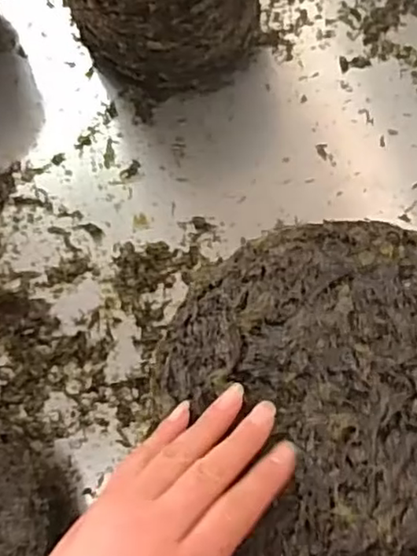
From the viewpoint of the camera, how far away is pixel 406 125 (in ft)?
2.073

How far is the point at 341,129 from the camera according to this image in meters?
0.636

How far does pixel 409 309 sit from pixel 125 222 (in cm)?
35.3

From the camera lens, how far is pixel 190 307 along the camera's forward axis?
1.249ft

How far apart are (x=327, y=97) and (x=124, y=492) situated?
0.486 m

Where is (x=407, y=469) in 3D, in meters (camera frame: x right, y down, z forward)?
(0.098, 0.094, 0.298)

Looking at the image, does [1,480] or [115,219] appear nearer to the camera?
[1,480]

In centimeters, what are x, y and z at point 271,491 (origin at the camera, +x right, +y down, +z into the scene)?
(3.1, 10.3, 30.1)

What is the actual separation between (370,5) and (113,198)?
0.374 metres

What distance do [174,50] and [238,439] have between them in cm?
43.7

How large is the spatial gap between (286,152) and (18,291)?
11.49 inches

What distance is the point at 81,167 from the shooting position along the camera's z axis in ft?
2.176

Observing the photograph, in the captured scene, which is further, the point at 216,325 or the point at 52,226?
the point at 52,226

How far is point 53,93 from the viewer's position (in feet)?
2.335

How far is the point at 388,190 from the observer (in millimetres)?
600

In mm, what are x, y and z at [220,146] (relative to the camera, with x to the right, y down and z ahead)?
(14, -138, 656)

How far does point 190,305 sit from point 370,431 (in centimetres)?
13.1

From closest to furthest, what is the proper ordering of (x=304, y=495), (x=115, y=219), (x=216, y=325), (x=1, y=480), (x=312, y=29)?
(x=304, y=495) < (x=216, y=325) < (x=1, y=480) < (x=115, y=219) < (x=312, y=29)

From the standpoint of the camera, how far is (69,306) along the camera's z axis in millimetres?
599

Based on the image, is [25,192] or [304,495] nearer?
[304,495]

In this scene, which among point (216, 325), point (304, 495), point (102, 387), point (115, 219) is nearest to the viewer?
point (304, 495)

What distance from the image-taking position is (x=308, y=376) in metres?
0.344

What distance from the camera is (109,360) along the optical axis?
57.3cm
